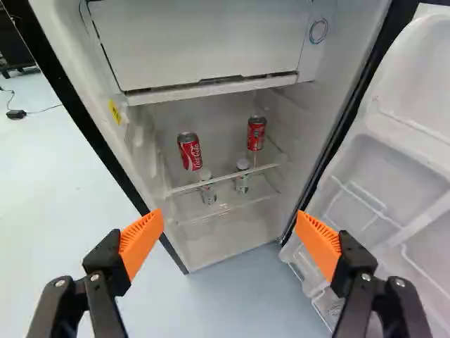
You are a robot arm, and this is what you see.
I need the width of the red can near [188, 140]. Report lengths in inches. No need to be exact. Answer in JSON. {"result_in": 2}
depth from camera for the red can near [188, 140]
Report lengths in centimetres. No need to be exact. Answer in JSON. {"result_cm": 44}
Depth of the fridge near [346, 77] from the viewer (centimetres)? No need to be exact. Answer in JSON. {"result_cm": 31}
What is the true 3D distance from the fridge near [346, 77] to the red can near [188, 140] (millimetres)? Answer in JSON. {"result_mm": 367}
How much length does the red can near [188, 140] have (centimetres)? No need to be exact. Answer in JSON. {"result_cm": 11}
